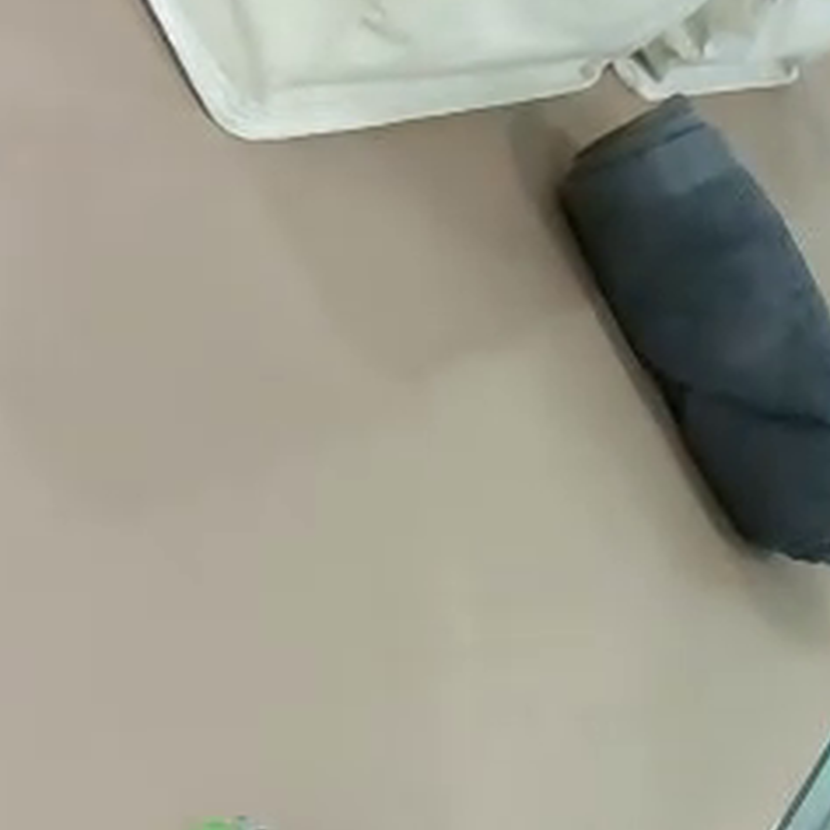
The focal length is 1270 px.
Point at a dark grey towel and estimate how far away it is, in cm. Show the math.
Position in the image: (691, 253)
Opposite edges: (658, 383), (822, 295)
Size in pixels = √((822 - 658)² + (383 - 295)²) = 186 px
True size ≈ 8.1 cm
Depth = focal length × true size / size in pixels = 1270 × 8.1 / 186 = 55.3 cm
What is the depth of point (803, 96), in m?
0.877
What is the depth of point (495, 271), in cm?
48.8
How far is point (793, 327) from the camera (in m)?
0.527
